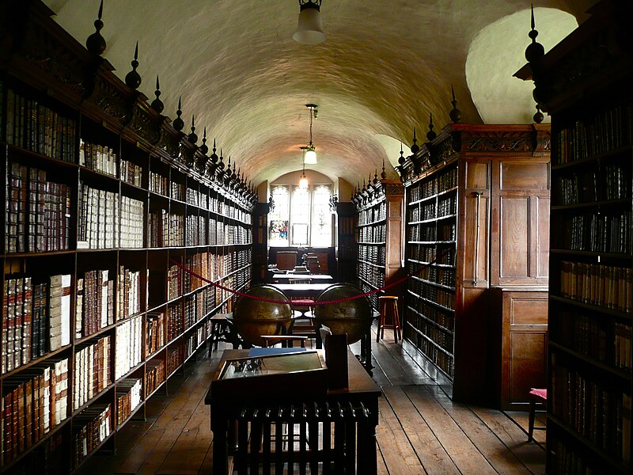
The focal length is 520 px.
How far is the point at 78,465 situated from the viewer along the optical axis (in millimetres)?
3316

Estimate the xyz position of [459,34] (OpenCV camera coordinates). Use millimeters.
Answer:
(1380, -1961, 4988)

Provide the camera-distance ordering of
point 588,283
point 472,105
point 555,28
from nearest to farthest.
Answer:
point 588,283, point 555,28, point 472,105

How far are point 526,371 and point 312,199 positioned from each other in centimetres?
1401

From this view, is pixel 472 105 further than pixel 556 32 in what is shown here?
Yes

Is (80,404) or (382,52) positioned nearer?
(80,404)

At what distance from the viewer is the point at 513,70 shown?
521cm

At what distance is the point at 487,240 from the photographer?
17.1ft

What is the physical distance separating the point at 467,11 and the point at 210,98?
12.3 feet

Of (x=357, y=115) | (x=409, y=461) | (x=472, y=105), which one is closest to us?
(x=409, y=461)

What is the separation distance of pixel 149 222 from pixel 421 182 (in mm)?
3999

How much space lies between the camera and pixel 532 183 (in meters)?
5.17

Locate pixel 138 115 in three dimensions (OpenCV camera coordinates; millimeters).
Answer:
(-1467, -999, 4246)

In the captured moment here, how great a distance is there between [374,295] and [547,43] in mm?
7659

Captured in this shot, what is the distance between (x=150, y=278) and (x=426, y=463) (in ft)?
10.2

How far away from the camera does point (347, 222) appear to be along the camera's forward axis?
55.5ft

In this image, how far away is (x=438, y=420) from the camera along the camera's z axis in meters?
4.66

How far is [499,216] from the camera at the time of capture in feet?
17.0

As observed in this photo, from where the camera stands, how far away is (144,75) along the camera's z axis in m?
4.96

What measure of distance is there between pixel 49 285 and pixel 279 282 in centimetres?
936

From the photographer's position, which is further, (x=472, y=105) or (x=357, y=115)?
(x=357, y=115)

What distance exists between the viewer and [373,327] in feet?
34.5

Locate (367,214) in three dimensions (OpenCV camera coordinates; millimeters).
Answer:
(1375, -629, 13906)
